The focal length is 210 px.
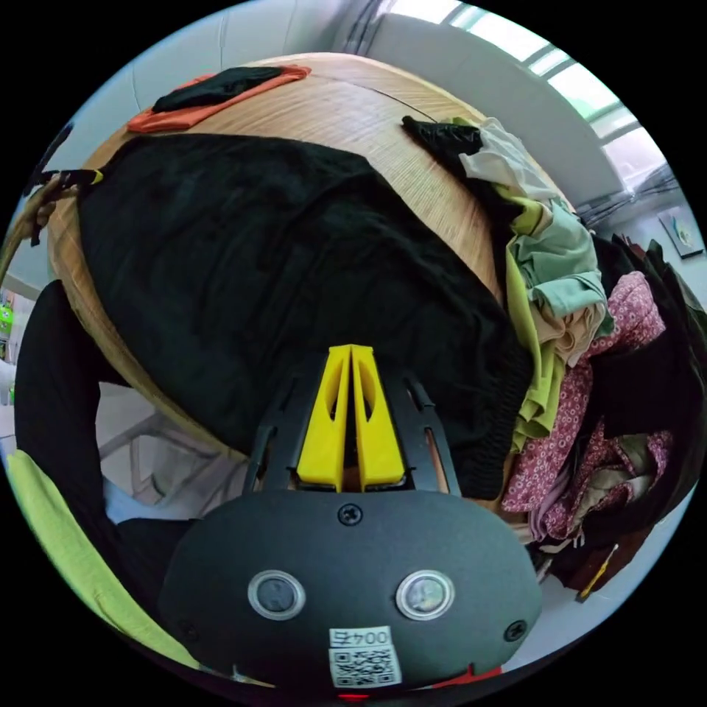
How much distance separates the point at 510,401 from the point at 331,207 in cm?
29.9

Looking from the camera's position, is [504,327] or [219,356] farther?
[504,327]

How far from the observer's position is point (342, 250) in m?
0.189

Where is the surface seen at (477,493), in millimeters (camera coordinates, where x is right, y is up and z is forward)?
(135, -145, 168)

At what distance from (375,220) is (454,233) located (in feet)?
0.466

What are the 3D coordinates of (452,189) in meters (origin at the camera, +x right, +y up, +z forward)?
(0.179, 0.299, 0.266)

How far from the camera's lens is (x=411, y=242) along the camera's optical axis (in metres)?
0.210

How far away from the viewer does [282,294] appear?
176 mm

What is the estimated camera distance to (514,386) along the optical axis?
0.199 m

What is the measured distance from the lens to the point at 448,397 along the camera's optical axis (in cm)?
18.9

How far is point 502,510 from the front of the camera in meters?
0.222

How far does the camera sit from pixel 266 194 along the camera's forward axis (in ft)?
0.571

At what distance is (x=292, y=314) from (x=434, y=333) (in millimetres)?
143

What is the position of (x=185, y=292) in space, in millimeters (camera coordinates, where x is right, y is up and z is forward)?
(-157, 62, 150)

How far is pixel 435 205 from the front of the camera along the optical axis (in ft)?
0.819

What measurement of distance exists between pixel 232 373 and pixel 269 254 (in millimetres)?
117

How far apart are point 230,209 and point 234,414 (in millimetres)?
209

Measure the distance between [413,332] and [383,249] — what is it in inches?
3.72

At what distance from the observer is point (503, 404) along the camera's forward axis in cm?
19.4
